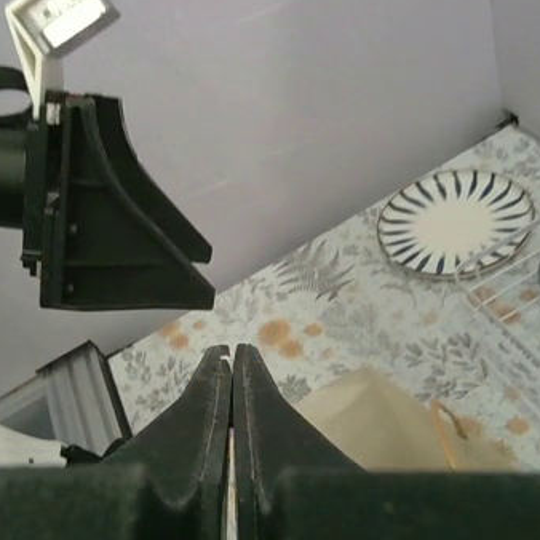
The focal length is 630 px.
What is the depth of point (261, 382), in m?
0.116
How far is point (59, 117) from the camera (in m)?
0.306
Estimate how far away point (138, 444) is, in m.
0.088
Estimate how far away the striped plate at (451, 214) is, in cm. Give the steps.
Physical size ≈ 20.1 cm
Edges: (381, 240), (532, 205)
Size in the image = sqrt((532 - 381)^2 + (240 - 205)^2) = 155 px
Distance from the camera = focal length * physical size / size in the image = 630 * 20.1 / 155 = 81.7 cm
